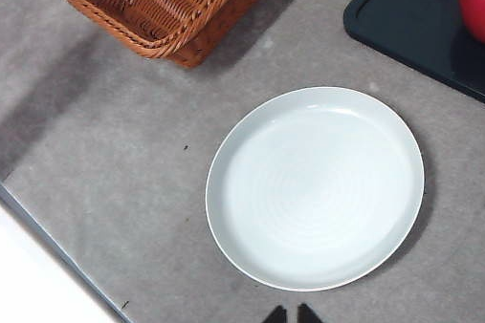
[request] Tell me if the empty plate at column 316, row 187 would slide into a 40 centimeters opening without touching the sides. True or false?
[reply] True
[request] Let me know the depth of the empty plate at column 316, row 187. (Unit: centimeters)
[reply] 37.3 centimeters
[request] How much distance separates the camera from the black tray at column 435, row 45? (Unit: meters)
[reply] 0.389 meters
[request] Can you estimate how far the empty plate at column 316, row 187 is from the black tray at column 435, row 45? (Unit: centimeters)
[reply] 16.9 centimeters
